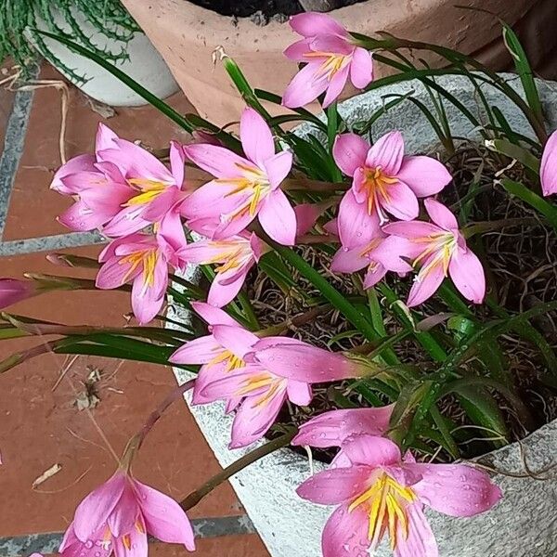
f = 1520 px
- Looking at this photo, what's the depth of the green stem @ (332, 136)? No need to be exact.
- around 88 centimetres
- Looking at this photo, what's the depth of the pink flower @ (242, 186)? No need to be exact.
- around 75 centimetres
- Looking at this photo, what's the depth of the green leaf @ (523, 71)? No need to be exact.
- around 89 centimetres
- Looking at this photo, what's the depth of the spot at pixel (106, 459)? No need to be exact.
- around 126 centimetres
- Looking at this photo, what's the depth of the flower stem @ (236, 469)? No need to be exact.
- around 76 centimetres
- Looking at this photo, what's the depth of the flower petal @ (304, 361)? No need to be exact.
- around 69 centimetres
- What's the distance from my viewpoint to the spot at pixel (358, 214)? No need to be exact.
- around 74 centimetres
